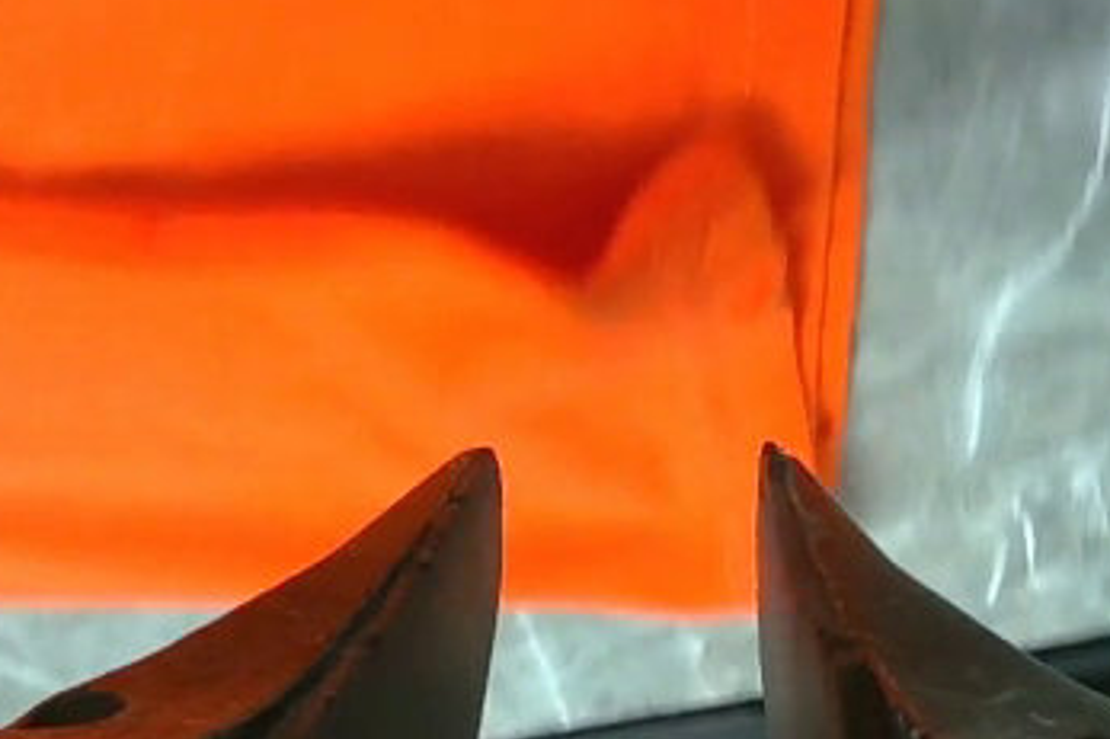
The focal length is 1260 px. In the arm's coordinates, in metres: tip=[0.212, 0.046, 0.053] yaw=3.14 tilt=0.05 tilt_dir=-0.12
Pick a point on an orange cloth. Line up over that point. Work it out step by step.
Orange cloth: at (247, 30)
Going straight down, the gripper lands at: (646, 241)
Gap right in the picture ≈ -0.048 m
Gap up in the picture ≈ 0.033 m
Picture right, in the arm's axes = (cos(yaw), sin(yaw)) = (cos(3.14), sin(3.14)) = (-1.000, 0.002)
Picture up, in the arm's axes = (-sin(yaw), cos(yaw)) = (-0.002, -1.000)
Move = gap right × picture right + gap up × picture up = -0.048 × (-1.000, 0.002) + 0.033 × (-0.002, -1.000) = (0.048, -0.033) m
Goal = tip + move = (0.212, 0.046) + (0.048, -0.033) = (0.260, 0.013) m
Length of the move = √(0.048² + (-0.033)²) = 0.058 m
Already lined up (within 0.02 m)? 0.058 ≥ 0.02, so no
